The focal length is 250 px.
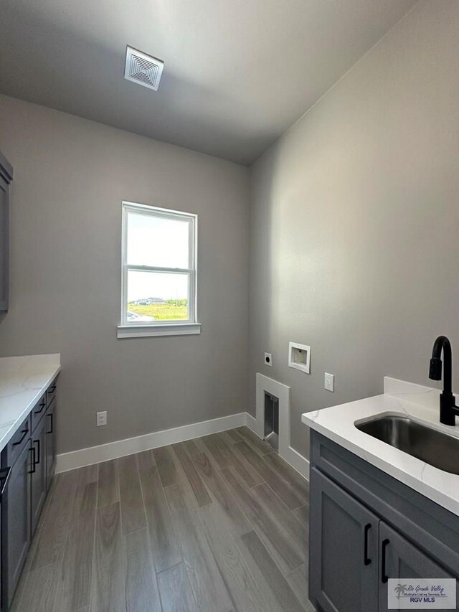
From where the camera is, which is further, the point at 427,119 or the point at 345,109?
the point at 345,109

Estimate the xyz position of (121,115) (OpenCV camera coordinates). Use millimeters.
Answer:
(-927, -1639, 2146)

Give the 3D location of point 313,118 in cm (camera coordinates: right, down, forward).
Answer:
(68, -152, 203)

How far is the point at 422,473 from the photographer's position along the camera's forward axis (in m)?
0.76

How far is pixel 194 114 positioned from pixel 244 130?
48cm

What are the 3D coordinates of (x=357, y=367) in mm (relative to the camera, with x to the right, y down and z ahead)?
(850, 409, 1658)

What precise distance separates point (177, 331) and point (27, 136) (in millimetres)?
2046

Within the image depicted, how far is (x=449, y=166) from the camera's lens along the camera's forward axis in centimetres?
121

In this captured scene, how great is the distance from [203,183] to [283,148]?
0.89 meters

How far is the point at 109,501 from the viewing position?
1814mm

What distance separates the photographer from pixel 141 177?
95.2 inches

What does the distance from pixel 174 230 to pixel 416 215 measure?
6.82 ft

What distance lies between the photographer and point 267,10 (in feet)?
4.48

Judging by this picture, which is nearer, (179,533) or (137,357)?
(179,533)

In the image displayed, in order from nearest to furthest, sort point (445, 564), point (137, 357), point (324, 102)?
1. point (445, 564)
2. point (324, 102)
3. point (137, 357)

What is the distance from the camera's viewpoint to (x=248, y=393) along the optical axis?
9.71ft

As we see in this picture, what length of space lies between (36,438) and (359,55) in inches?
123

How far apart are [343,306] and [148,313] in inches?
70.9

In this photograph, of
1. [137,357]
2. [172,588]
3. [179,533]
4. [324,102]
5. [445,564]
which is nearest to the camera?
[445,564]

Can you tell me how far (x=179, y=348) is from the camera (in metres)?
2.62

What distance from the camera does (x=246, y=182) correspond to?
2979 mm

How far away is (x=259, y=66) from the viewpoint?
170 centimetres

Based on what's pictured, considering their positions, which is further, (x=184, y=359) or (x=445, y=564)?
(x=184, y=359)
